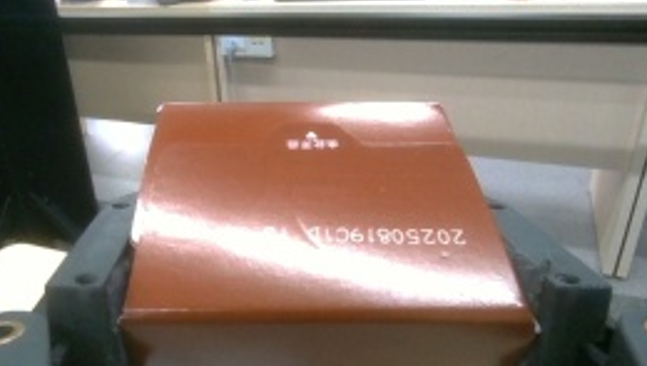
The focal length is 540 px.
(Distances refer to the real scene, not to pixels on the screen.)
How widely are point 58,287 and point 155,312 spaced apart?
0.013m

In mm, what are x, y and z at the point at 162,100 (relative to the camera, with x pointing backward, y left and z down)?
(-1751, 534, -273)

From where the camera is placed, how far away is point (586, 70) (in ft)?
4.486

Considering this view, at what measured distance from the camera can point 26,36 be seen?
1223 millimetres

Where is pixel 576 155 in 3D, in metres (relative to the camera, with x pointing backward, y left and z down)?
(-1.461, -0.631, -0.068)

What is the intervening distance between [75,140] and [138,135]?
1.228m

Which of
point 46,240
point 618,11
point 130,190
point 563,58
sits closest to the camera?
point 618,11

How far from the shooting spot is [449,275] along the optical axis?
3.09 inches

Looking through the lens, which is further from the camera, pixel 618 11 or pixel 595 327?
pixel 618 11

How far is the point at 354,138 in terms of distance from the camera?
100mm

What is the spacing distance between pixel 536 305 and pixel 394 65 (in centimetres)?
145.7

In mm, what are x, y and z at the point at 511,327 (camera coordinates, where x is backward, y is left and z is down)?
(-75, -25, 19)

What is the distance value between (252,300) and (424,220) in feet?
0.098

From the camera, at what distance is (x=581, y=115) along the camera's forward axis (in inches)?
55.70

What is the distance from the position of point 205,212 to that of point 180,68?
5.539 feet

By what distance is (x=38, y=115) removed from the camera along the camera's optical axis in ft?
4.341

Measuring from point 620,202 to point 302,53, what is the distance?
92.1 cm

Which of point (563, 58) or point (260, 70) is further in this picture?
point (260, 70)

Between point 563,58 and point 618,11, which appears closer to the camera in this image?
point 618,11

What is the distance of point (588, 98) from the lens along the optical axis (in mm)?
1391

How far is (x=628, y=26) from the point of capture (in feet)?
2.967

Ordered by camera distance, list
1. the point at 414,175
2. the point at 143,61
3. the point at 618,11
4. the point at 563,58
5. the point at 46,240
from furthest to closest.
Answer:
the point at 143,61, the point at 46,240, the point at 563,58, the point at 618,11, the point at 414,175

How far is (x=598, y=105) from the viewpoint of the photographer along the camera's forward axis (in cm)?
139.1
